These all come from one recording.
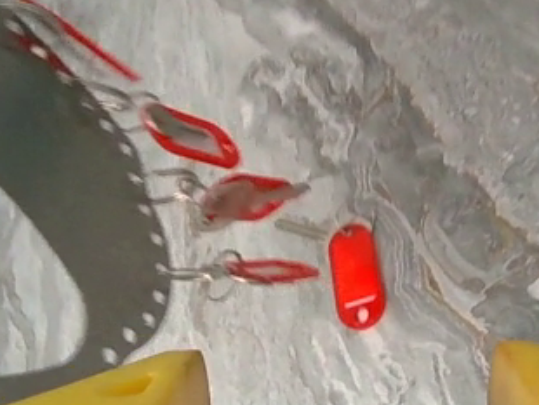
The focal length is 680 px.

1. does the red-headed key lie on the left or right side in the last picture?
right
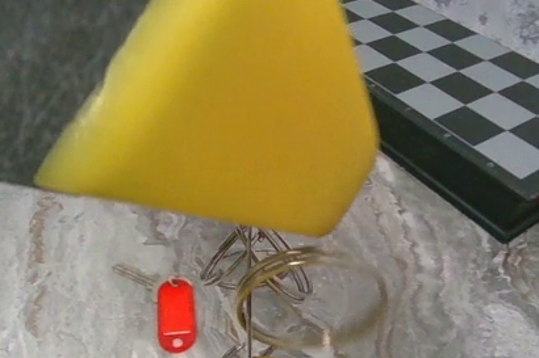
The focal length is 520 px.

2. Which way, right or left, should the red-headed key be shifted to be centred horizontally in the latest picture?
right
